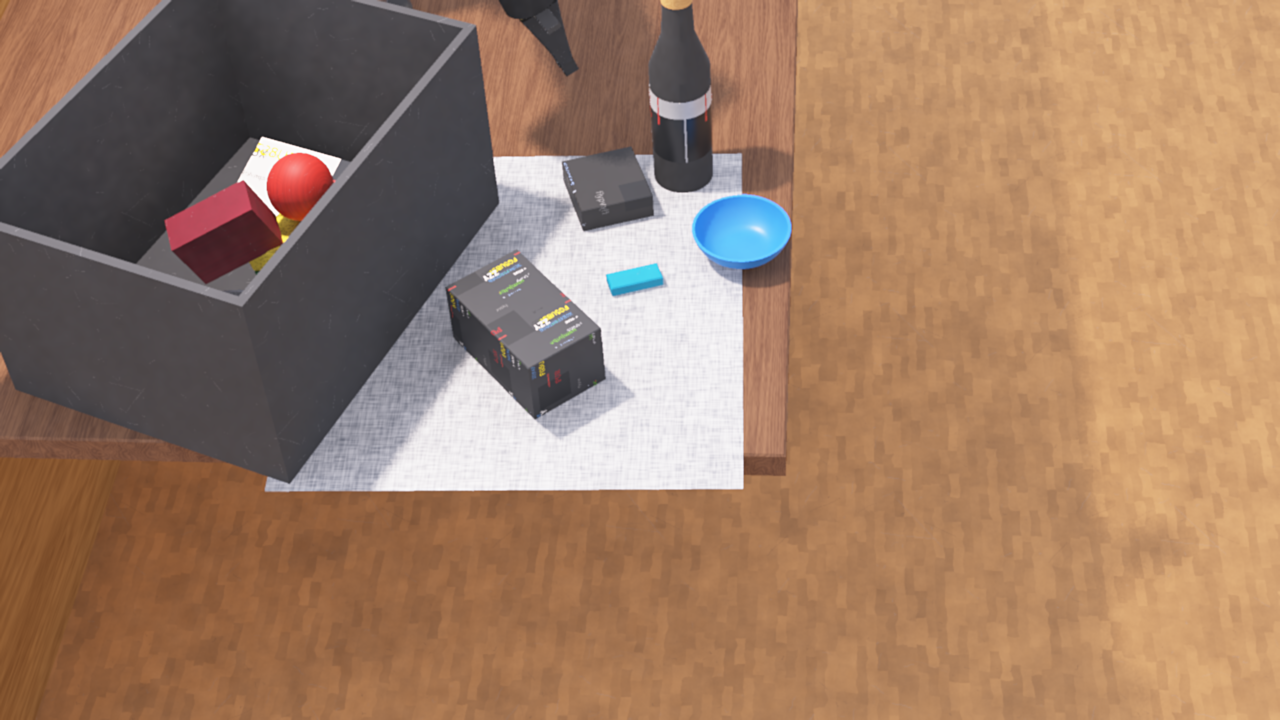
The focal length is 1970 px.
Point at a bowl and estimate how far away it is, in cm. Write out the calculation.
Position in the image: (741, 231)
Edge pixels: (692, 232), (790, 232)
Size in the image = 790 - 692 = 98 px
Actual size ≈ 9.5 cm
Distance = focal length · actual size / size in the image = 1970 · 9.5 / 98 = 191.0 cm
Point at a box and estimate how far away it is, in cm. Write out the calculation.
Position in the image: (526, 333)
Edge pixels: (470, 274), (584, 390)
Size in the image = √((584 - 470)² + (390 - 274)²) = 163 px
Actual size ≈ 15.1 cm
Distance = focal length · actual size / size in the image = 1970 · 15.1 / 163 = 182.5 cm
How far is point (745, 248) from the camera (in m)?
1.916
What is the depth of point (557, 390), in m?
1.773
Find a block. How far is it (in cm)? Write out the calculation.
Position in the image: (634, 279)
Edge pixels: (608, 285), (661, 273)
Size in the image = √((661 - 608)² + (285 - 273)²) = 54 px
Actual size ≈ 5.2 cm
Distance = focal length · actual size / size in the image = 1970 · 5.2 / 54 = 189.7 cm
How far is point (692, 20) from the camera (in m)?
1.859
